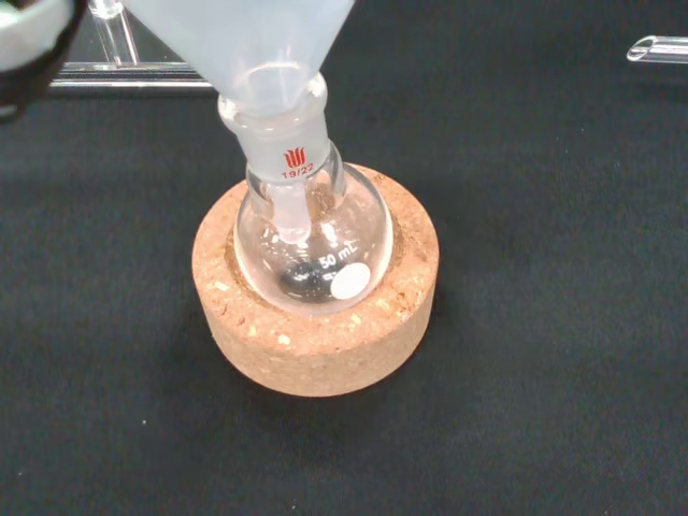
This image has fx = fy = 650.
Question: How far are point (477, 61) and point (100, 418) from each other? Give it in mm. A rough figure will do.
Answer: 229

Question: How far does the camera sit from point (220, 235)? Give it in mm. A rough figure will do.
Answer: 209

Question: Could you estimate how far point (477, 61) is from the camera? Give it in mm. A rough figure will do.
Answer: 316

